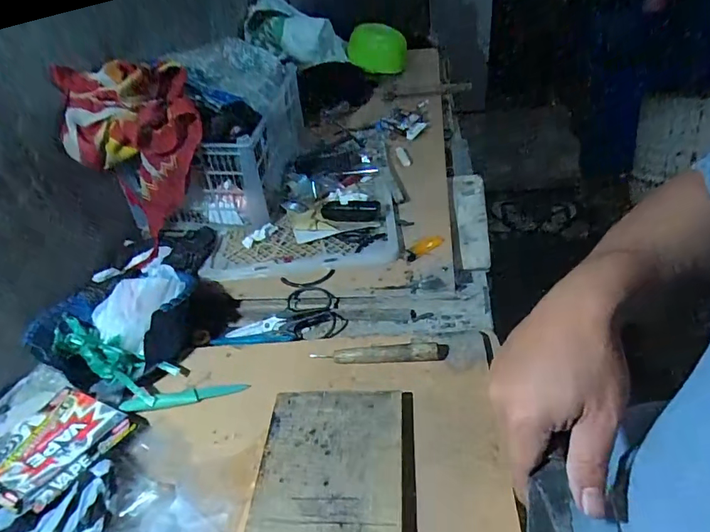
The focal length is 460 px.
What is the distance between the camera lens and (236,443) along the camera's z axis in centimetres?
57.5

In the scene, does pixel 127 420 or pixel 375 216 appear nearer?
pixel 127 420

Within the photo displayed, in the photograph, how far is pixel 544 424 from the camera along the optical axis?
284 mm

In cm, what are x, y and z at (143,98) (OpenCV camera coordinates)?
(-36.3, -28.7, 78.5)

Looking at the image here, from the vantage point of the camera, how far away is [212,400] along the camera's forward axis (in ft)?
2.080

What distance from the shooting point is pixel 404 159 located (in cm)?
105.8

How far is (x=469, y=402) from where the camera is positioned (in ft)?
1.870

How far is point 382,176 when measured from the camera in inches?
38.79

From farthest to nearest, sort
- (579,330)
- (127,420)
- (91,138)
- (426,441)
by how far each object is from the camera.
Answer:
(91,138) > (127,420) > (426,441) > (579,330)

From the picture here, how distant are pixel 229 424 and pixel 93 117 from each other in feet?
1.702

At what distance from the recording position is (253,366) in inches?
26.28

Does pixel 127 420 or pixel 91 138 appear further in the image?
pixel 91 138

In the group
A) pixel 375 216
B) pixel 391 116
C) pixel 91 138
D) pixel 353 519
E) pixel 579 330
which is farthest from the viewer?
pixel 391 116

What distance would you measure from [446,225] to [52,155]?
0.693 meters

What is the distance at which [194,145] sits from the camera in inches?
30.30

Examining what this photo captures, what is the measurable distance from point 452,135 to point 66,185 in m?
0.862

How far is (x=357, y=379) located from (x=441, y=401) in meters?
0.116

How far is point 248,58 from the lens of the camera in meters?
0.959

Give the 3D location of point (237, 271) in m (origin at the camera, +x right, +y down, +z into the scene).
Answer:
(-0.204, 0.009, 0.792)

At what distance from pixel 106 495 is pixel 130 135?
532mm

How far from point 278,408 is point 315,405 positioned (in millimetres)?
48

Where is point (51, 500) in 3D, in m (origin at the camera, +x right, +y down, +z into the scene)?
(-0.340, 0.262, 0.512)

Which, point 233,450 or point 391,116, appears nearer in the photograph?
point 233,450
